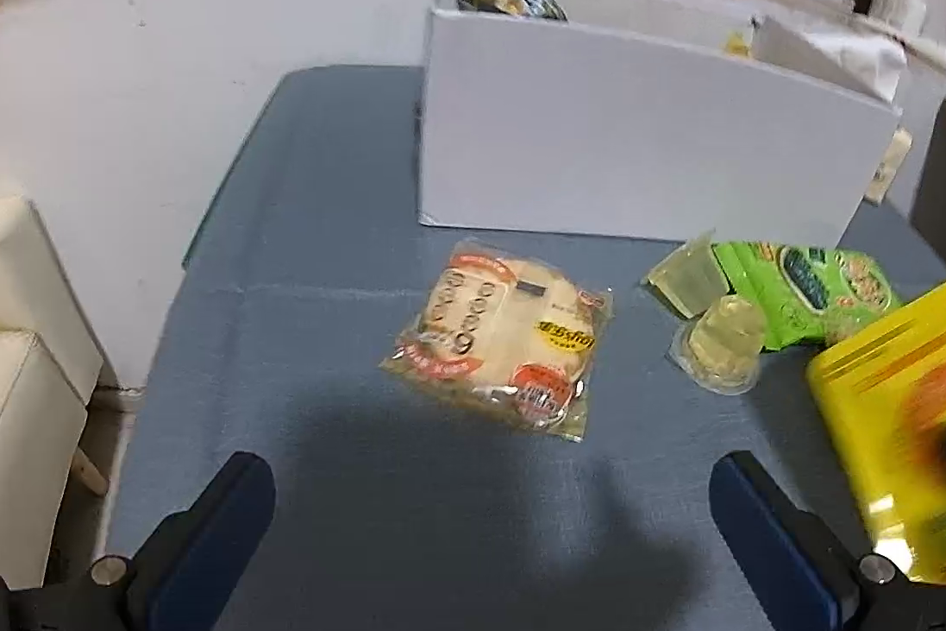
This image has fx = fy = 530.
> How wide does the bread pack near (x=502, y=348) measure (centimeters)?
7.4 cm.
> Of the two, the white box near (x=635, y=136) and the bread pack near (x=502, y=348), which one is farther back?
The white box.
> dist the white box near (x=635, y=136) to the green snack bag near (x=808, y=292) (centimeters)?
13.6 cm.
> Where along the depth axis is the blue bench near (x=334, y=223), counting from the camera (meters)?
0.282 m.
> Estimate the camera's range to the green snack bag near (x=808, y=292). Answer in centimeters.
26.9 cm.
